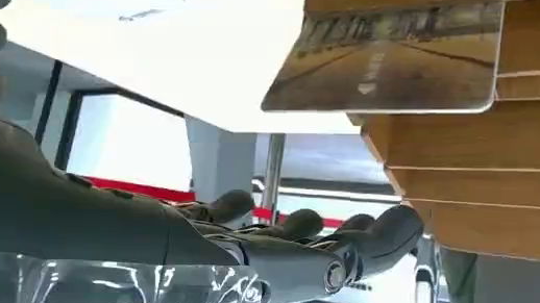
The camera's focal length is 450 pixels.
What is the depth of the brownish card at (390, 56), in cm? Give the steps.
True size ≈ 5.4 cm
Opposite edges: (287, 58), (498, 55)
Apparent size = √((498 − 287)² + (58 − 55)²) = 211 px
Depth = focal length × true size ÷ apparent size = 450 × 5.4 ÷ 211 = 11.5 cm
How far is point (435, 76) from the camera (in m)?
0.101
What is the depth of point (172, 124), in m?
3.829
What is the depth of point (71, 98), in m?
3.680
